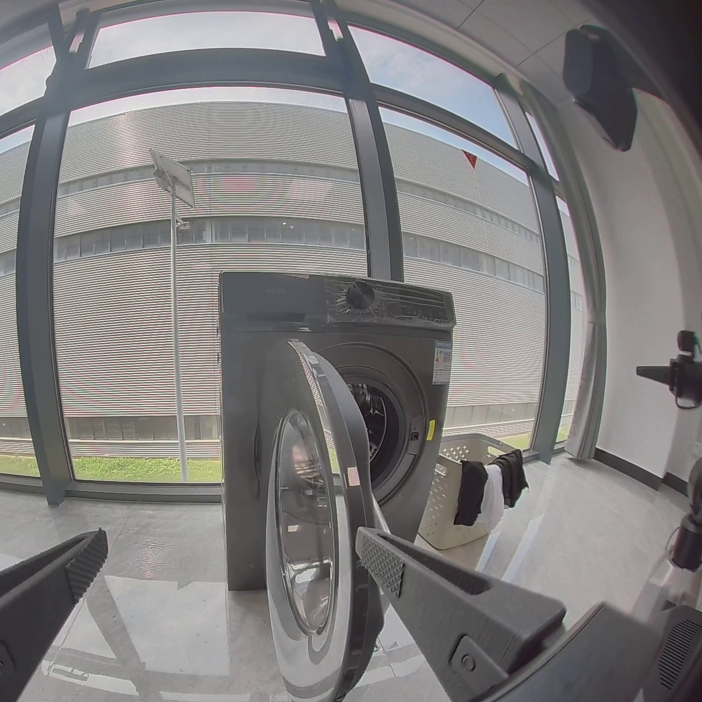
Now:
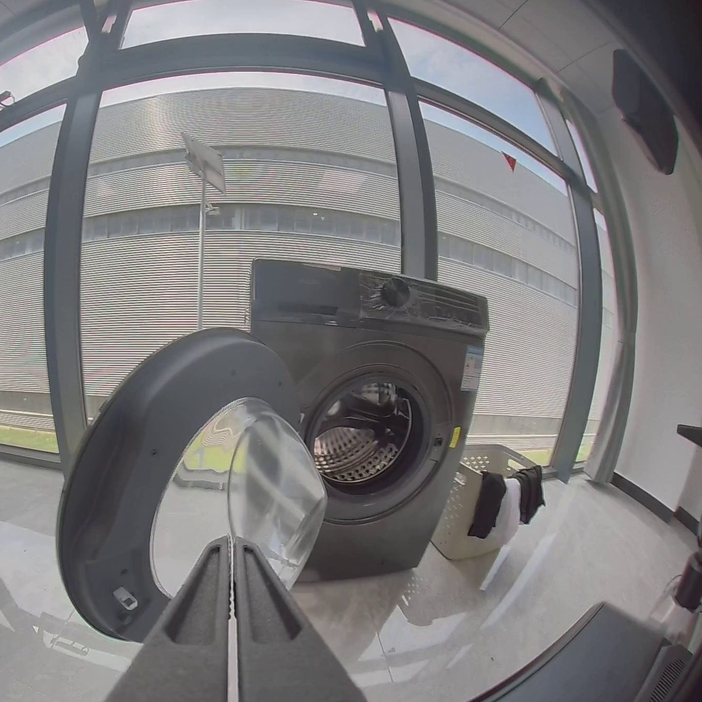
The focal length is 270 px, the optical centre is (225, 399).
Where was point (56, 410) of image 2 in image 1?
[36, 433]
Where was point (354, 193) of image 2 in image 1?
[319, 201]
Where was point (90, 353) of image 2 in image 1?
[66, 374]
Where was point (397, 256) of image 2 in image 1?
[363, 259]
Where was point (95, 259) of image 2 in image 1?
[68, 279]
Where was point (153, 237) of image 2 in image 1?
[124, 254]
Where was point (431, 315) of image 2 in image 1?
[398, 315]
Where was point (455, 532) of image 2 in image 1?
[442, 523]
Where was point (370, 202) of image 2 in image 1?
[336, 208]
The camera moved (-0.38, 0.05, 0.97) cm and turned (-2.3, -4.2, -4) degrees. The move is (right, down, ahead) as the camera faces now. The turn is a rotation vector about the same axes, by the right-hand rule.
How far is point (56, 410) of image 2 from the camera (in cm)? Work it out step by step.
In image 1: (36, 433)
Lens distortion: too large to triangulate
Estimated depth ≈ 106.7 cm
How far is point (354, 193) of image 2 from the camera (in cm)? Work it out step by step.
In image 1: (319, 201)
Lens distortion: too large to triangulate
Estimated depth ≈ 88.8 cm
